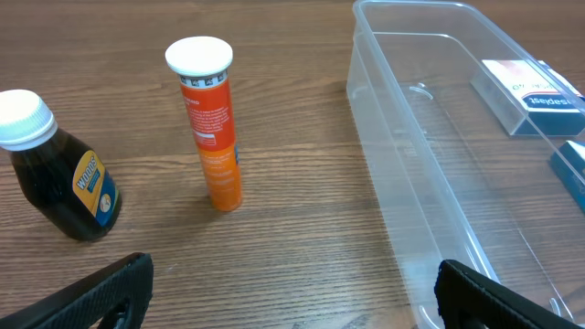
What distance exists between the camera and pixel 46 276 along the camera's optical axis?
0.682ft

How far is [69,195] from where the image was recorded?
18.7 centimetres

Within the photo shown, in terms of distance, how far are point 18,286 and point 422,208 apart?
0.903ft

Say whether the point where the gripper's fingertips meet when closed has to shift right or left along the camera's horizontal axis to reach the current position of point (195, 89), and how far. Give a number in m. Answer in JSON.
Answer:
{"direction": "left", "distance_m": 0.050}

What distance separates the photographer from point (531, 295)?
0.709 ft

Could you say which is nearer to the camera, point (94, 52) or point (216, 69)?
point (216, 69)

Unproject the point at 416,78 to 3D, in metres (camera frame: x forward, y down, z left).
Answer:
(0.375, -0.111, -0.155)

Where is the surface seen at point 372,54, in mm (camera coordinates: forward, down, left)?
(242, -91, -64)

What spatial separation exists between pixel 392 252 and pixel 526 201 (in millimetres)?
147

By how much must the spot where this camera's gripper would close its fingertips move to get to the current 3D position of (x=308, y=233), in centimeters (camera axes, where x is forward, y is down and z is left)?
(14.6, 2.1, -1.3)

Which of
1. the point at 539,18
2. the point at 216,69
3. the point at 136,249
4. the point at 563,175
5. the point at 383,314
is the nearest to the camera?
the point at 216,69

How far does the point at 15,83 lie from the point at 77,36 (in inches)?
4.81

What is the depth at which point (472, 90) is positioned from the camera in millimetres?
328

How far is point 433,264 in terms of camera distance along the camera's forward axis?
17.4 centimetres

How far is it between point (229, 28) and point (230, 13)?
58 mm

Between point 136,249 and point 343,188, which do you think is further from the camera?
point 343,188

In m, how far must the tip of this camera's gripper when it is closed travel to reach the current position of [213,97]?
0.105

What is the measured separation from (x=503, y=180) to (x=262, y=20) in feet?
1.361

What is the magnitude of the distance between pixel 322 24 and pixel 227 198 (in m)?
0.382

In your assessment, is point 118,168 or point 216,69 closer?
point 216,69

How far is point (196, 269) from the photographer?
0.217 metres

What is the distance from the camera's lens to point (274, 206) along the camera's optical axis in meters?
0.256

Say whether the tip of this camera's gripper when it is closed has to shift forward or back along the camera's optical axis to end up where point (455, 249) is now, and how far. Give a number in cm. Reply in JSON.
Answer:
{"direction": "forward", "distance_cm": 5.3}

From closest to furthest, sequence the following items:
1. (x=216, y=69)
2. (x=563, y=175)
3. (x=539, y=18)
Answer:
1. (x=216, y=69)
2. (x=563, y=175)
3. (x=539, y=18)

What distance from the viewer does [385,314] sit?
0.203m

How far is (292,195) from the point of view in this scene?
10.42 inches

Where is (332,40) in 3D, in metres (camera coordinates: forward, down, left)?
(0.457, -0.193, -0.059)
